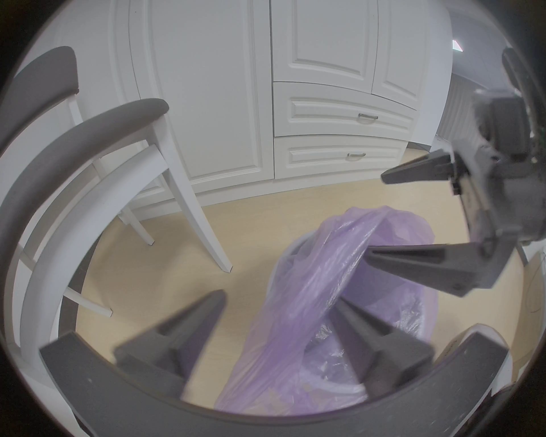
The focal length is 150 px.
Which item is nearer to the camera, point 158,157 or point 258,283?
point 158,157

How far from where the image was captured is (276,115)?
0.420 m

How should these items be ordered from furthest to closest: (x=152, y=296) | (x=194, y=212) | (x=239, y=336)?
(x=152, y=296)
(x=239, y=336)
(x=194, y=212)

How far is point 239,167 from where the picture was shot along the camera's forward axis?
1.754ft

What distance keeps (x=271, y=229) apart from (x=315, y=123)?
0.423 meters

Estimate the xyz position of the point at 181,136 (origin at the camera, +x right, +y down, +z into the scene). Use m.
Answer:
(-0.297, -0.268, 0.390)

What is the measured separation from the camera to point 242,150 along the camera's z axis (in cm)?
48.7

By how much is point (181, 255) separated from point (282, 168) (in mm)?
508

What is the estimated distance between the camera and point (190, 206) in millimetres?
228

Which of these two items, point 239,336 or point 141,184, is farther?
point 239,336

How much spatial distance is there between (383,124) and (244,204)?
73.6cm

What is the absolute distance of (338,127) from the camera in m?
0.488

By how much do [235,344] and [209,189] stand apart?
1.764ft

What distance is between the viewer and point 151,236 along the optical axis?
51.7cm

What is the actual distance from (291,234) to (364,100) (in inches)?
23.55

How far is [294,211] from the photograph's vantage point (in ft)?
1.965

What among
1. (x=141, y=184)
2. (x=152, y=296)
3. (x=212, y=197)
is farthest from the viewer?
(x=212, y=197)

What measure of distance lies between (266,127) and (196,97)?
0.793 feet

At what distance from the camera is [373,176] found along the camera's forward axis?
74.3 cm

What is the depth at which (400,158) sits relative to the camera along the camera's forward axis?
67.3cm

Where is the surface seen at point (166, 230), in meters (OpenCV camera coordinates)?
(-0.457, 0.048, 0.543)

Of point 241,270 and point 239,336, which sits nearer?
point 239,336

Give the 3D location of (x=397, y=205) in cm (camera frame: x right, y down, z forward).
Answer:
(63.1, -6.8, 60.8)
